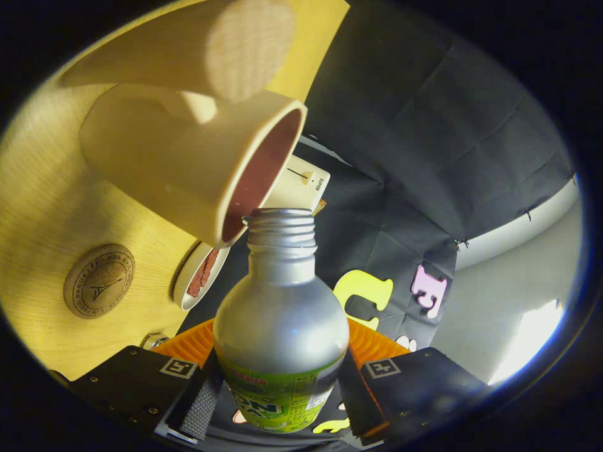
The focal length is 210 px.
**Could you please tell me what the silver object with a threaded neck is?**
It is a metal bottle.

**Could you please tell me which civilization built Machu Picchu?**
Machu Picchu was built by the Inca civilization.

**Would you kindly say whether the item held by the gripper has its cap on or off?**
Cap off

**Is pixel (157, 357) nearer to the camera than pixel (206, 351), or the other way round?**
Pixel (157, 357) is in front.

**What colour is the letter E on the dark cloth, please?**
The letter E is pink.

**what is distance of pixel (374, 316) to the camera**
Estimated at 75.2 centimetres.

